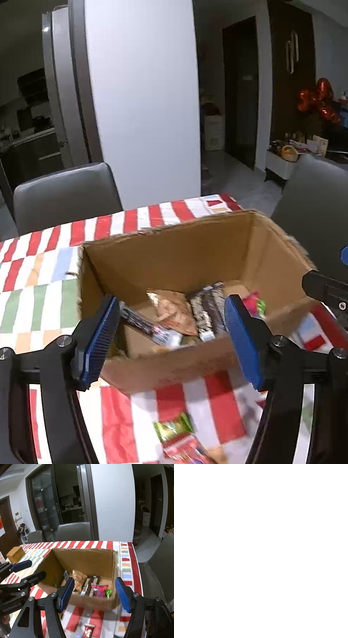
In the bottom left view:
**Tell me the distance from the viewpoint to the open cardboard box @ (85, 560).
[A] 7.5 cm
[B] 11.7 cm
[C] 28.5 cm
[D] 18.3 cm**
C

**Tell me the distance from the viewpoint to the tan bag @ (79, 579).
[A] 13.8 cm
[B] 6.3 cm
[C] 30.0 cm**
C

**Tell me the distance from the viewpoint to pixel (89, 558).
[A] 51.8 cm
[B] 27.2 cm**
B

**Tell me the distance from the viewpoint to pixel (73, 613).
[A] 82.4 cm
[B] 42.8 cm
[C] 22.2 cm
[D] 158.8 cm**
C

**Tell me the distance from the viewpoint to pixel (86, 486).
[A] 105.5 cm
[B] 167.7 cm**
A

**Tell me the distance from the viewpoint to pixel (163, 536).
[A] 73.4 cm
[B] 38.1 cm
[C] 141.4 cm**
C

